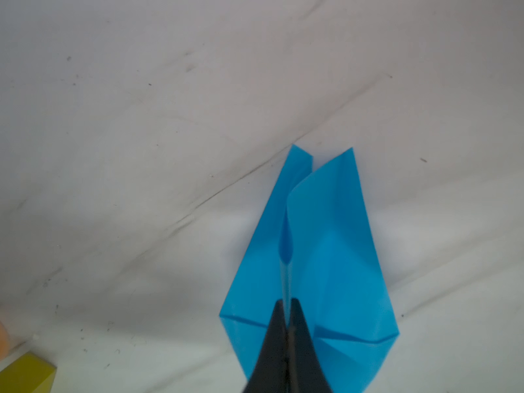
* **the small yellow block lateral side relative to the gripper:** left
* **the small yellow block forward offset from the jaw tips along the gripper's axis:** 31 millimetres
